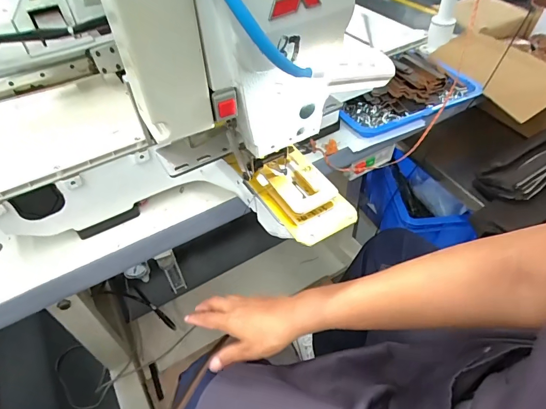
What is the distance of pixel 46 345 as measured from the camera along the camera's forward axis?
1.11 metres

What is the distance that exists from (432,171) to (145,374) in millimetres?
894

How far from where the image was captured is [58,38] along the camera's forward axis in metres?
0.50

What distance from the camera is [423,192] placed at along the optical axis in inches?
41.62

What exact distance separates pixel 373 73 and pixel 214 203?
0.35m

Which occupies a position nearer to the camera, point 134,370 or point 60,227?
point 60,227

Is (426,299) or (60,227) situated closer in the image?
(426,299)

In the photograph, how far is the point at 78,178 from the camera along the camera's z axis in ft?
1.53

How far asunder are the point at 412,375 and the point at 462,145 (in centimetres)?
52.5

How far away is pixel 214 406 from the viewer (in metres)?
0.45

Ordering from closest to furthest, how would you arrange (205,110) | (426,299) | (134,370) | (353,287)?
(205,110), (426,299), (353,287), (134,370)

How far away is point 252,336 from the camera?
1.415ft

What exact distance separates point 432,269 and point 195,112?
27.1cm

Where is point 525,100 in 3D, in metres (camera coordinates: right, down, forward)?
(0.462, -0.191, 0.688)

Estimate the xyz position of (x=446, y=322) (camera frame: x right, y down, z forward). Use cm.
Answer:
(17.2, 11.7, 37.2)

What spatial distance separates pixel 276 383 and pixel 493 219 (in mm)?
439

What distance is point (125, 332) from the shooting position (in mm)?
1088

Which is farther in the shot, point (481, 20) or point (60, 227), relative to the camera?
point (481, 20)

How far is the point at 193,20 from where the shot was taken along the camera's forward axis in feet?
0.72

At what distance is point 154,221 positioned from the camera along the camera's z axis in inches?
21.85

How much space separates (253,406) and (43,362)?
91.4 centimetres

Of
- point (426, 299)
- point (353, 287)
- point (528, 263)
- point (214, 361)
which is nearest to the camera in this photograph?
point (528, 263)

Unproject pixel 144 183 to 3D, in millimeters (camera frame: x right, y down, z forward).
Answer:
(-181, -29, 527)
